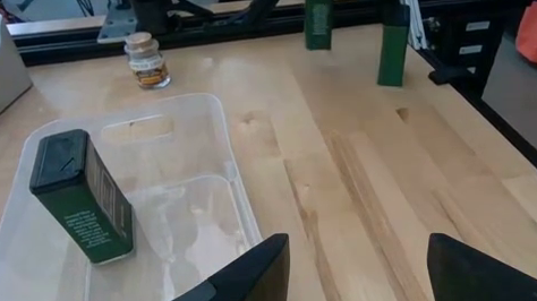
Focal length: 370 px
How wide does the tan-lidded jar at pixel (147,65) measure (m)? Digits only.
0.039
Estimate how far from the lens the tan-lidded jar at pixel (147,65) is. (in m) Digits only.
0.449
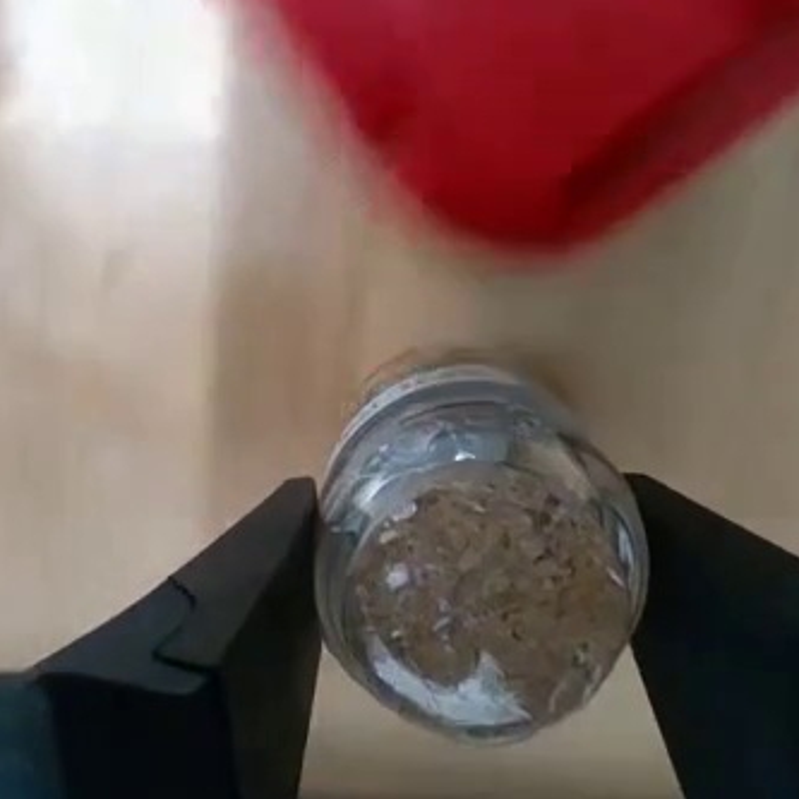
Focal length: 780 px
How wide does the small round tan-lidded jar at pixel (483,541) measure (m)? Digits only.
0.037
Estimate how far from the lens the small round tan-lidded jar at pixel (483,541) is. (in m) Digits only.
0.080
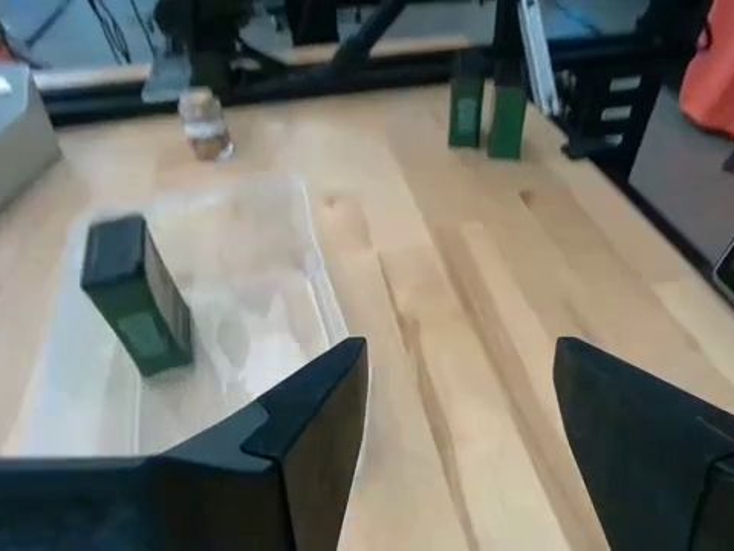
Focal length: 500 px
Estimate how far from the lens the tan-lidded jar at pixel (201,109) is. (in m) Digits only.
0.474
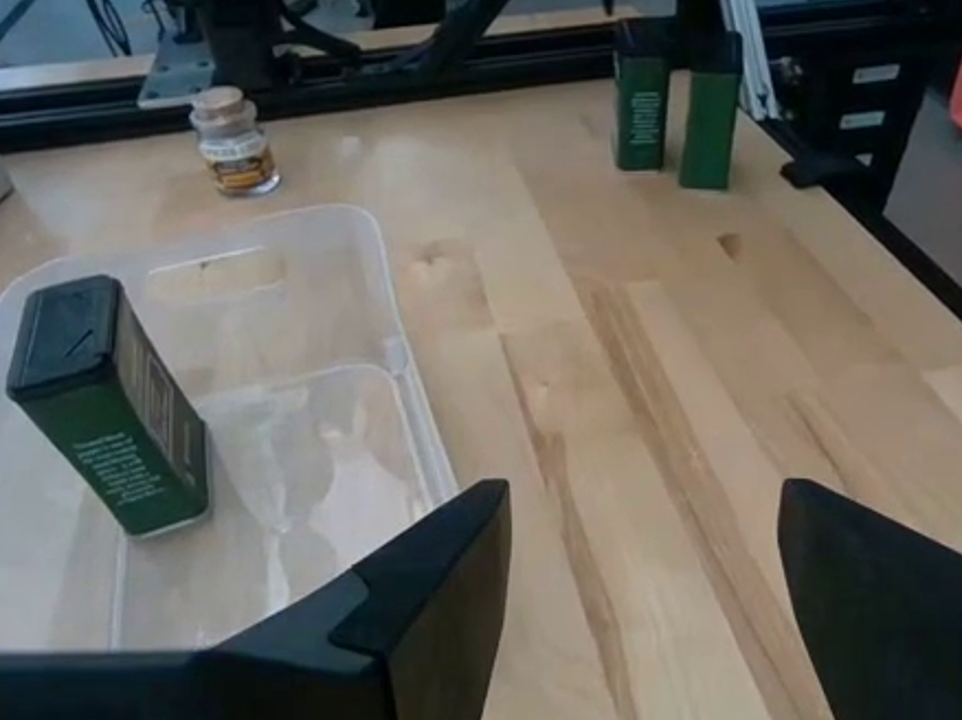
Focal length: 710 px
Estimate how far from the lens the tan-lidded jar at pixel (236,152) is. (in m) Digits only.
0.449
